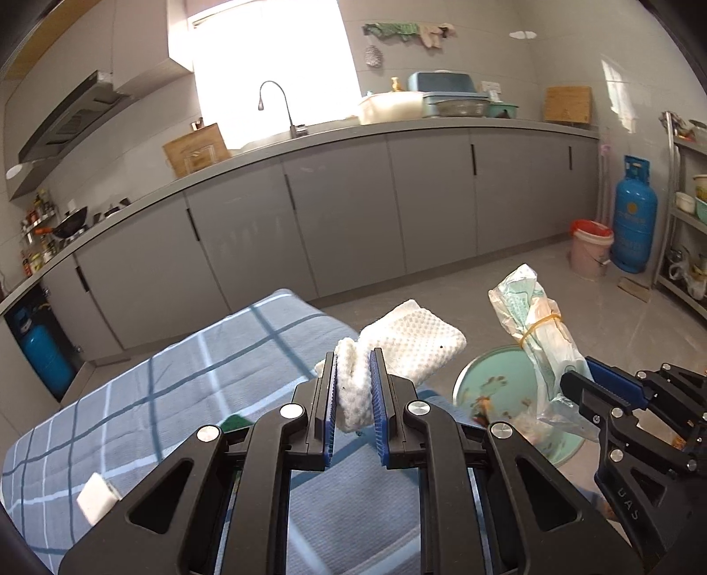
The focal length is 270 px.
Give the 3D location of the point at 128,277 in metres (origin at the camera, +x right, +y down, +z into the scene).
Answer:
(-1.081, -0.064, 1.009)

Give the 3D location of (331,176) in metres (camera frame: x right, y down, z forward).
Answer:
(-0.075, -0.449, 1.009)

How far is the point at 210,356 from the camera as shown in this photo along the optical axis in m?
0.355

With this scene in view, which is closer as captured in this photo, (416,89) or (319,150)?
(319,150)

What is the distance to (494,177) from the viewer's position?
3.664ft

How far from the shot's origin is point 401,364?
13.4 centimetres

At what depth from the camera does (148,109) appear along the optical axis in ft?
3.473

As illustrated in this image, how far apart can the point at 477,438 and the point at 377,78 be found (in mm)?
1784

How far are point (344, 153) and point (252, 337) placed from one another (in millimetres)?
855

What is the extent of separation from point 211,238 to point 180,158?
2.123 ft

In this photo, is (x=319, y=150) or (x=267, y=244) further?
(x=267, y=244)

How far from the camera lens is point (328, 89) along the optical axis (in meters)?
1.268

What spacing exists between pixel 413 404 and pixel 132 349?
1.718 metres

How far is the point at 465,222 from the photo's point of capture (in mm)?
1209

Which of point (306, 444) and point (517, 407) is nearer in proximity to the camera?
point (306, 444)

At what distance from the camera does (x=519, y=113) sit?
1.459 meters

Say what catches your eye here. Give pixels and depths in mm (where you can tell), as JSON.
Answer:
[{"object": "small white block", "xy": [95, 502]}, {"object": "white textured cloth", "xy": [410, 344], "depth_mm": 146}]

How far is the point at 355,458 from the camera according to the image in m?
0.200
